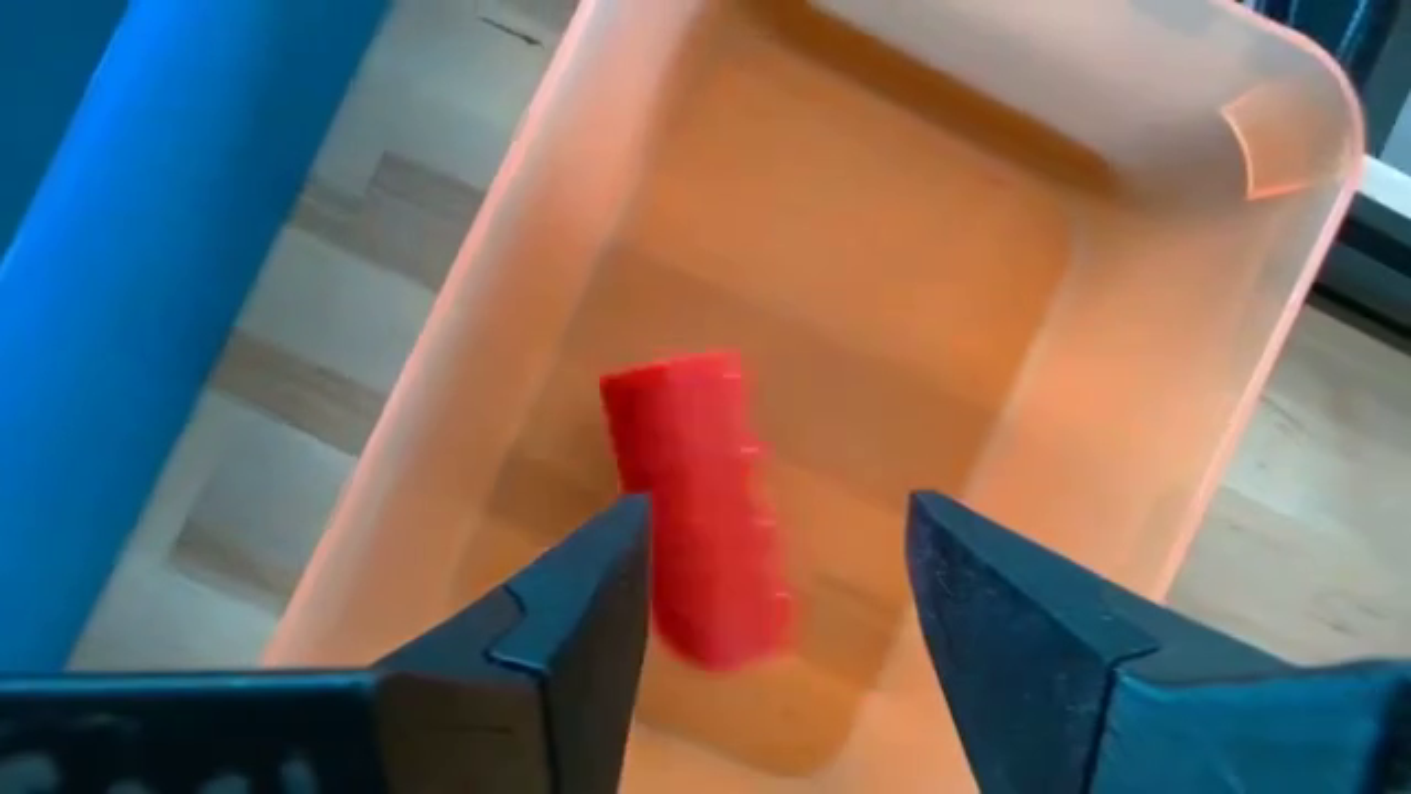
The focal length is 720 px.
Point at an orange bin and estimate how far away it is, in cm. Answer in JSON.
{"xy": [993, 290], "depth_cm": 18.2}
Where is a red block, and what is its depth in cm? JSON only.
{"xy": [702, 512], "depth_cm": 14.4}
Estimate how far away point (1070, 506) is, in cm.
15.2
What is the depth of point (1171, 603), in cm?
19.4
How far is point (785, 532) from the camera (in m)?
0.182
